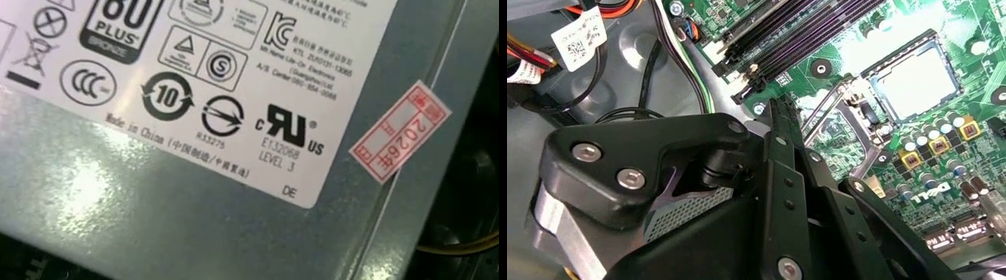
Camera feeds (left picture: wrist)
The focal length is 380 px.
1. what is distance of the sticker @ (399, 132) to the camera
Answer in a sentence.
From the lens, the sticker @ (399, 132) is about 5 centimeters away.
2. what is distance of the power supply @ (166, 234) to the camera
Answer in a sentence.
From the lens, the power supply @ (166, 234) is about 5 centimeters away.
